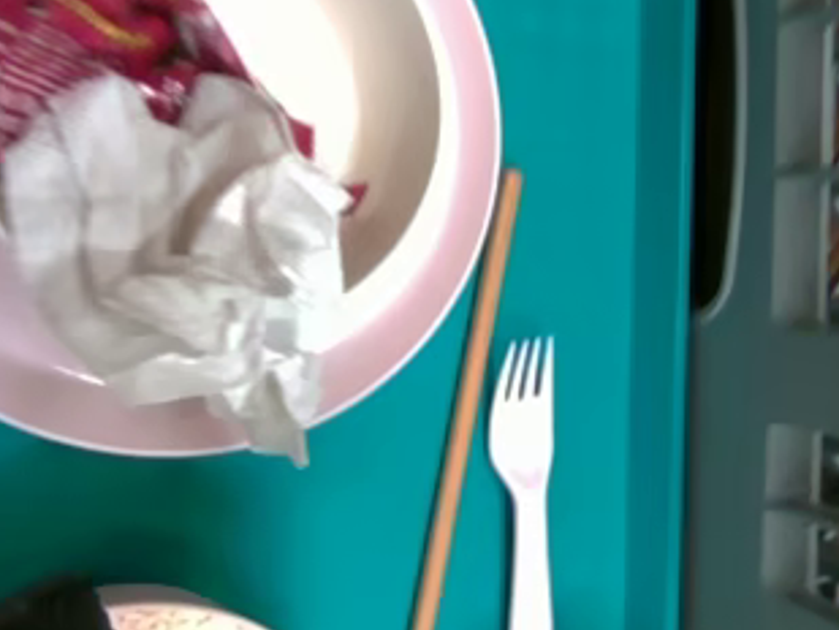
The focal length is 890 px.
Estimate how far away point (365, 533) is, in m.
0.294
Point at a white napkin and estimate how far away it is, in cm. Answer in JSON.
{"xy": [175, 221], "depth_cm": 19.6}
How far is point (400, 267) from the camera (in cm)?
27.2
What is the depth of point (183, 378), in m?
0.182
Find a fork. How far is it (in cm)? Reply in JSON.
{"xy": [522, 384], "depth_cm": 31.4}
